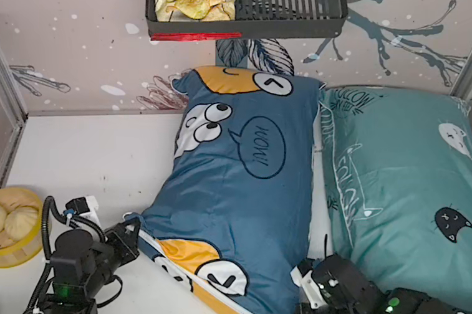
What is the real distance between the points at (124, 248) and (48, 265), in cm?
14.3
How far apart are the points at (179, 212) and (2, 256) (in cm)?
38.6
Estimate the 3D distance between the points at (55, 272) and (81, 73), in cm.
64.7
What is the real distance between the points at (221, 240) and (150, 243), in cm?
13.6
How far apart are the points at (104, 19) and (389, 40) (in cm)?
69.9
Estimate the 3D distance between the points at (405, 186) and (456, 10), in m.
0.466
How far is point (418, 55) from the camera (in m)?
1.157
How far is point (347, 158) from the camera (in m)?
0.987
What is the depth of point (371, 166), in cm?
93.7
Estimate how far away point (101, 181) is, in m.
1.094
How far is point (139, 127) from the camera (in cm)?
126.9
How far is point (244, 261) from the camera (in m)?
0.839
